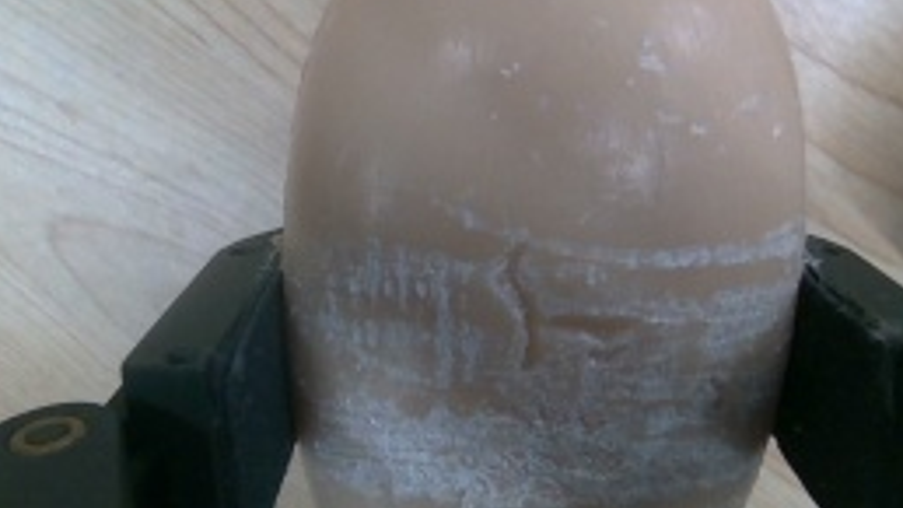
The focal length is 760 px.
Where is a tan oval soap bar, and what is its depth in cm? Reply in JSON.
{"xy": [544, 232], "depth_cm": 6.3}
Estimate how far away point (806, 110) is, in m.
0.122
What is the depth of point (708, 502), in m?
0.075
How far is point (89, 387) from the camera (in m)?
0.147
